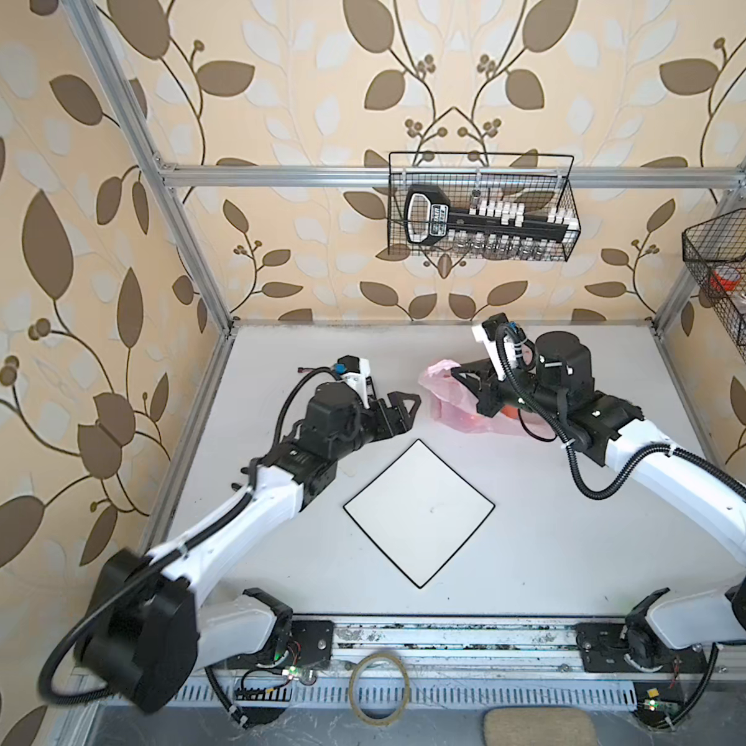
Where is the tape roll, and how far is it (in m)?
(361, 663), 0.704 m
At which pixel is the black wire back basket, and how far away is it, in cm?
(449, 207), 84.0 cm
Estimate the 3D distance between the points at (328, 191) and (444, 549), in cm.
76.5
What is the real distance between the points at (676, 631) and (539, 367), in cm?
39.5
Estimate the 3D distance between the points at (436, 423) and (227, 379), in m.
0.53
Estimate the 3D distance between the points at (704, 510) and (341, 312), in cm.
96.8
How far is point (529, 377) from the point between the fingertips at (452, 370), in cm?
14.2
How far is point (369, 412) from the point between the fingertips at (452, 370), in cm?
15.3
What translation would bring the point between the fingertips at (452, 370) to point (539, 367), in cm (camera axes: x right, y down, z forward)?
10.3, -0.3, -15.4
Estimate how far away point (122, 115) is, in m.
0.83
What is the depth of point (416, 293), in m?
1.20
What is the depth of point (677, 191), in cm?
97.8
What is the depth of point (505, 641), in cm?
76.3
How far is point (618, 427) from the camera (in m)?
0.56
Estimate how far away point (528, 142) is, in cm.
89.6
